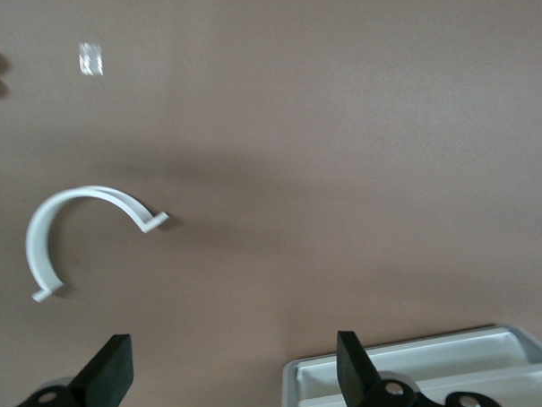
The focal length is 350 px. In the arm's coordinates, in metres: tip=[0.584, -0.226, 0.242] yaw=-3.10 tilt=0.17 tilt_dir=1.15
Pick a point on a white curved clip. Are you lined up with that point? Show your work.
White curved clip: at (49, 282)
Where the gripper would land: (265, 211)
Gap right in the image ≈ -0.266 m
Gap up in the image ≈ -0.086 m
Image right, in the arm's axes = (cos(yaw), sin(yaw)) = (cos(-3.10), sin(-3.10)) = (-0.999, -0.042)
Image up, in the arm's axes = (-sin(yaw), cos(yaw)) = (0.042, -0.999)
Move = gap right × image right + gap up × image up = -0.266 × (-0.999, -0.042) + (-0.086) × (0.042, -0.999) = (0.262, 0.097) m
Target = tip + move = (0.584, -0.226) + (0.262, 0.097) = (0.846, -0.129) m
Distance to move = √(0.262² + 0.097²) = 0.279 m
Lined up (within 0.02 m)? 0.279 ≥ 0.02, so no
